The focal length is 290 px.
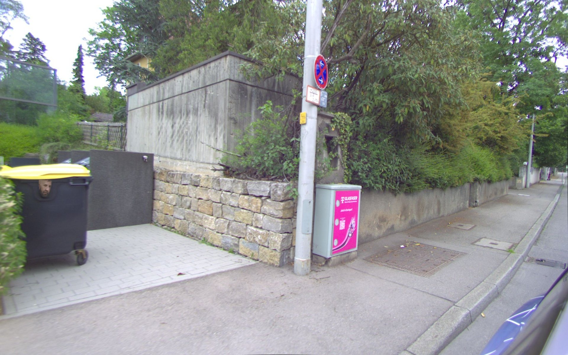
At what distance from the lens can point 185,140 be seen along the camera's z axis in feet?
22.3

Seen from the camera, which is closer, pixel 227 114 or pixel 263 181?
pixel 263 181

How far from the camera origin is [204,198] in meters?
5.49

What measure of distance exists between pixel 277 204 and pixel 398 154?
9.76ft

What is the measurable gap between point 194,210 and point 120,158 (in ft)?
7.34

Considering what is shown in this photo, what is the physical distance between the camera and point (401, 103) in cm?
478

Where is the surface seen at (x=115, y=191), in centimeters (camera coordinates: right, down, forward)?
(-361, 37, 644)

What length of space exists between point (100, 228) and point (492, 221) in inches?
367

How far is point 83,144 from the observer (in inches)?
530

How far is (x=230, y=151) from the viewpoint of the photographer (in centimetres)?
522

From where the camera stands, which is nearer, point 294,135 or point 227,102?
point 294,135

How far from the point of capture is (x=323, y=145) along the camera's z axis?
15.4 feet

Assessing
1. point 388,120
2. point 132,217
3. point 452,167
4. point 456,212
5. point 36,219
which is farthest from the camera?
point 456,212

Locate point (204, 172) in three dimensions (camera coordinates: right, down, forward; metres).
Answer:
(-1.47, -0.03, 5.71)

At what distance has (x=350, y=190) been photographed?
14.2 ft

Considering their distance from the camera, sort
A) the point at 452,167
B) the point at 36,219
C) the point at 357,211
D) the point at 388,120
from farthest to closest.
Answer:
1. the point at 452,167
2. the point at 388,120
3. the point at 357,211
4. the point at 36,219

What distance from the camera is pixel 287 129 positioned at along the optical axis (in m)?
4.63

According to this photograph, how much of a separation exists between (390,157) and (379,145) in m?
0.35

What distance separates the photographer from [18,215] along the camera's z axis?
3.04m

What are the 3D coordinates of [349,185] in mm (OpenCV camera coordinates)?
(1013, 153, 4313)

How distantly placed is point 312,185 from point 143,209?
481 cm

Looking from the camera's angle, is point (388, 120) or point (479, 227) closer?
point (388, 120)

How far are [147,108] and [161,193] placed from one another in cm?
293
